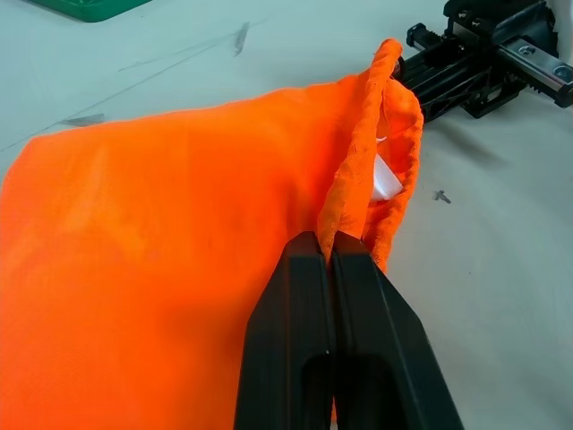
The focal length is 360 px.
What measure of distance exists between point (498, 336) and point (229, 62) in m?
0.235

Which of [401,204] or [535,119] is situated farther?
[535,119]

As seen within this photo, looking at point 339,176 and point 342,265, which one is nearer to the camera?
point 342,265

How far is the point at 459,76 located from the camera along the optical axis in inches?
6.95

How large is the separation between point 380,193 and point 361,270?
0.219 ft

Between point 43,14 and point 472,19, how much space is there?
0.366m

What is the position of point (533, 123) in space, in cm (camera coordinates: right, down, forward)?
(13.8, -5.3, 19.4)

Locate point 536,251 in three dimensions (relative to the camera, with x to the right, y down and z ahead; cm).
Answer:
(10.3, 1.4, 14.2)

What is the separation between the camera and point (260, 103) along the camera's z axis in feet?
0.529

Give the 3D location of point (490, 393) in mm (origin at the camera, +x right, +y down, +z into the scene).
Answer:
(65, 55, 109)

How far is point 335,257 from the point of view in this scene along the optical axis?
0.247ft

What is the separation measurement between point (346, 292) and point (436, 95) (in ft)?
0.483

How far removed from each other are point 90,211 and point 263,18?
0.243 metres

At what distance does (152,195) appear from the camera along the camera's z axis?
142mm

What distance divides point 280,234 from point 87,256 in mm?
72

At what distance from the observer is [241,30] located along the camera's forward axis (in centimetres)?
29.2

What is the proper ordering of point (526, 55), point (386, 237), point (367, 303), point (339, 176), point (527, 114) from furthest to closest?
point (527, 114) > point (526, 55) > point (386, 237) > point (339, 176) > point (367, 303)

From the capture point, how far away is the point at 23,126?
0.704 ft

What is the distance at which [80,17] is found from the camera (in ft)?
1.042

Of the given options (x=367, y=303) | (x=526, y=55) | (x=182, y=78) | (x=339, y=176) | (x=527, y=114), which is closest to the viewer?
(x=367, y=303)

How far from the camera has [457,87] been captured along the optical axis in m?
0.177

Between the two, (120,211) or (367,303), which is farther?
(120,211)

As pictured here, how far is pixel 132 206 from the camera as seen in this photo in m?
0.140
